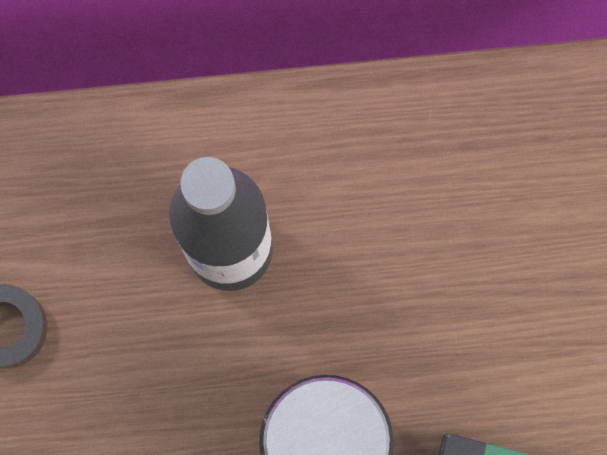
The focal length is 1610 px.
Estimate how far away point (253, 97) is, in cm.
115.0
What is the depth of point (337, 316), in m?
1.122
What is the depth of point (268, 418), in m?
0.984
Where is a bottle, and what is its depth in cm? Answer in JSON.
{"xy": [221, 224], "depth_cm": 95.0}
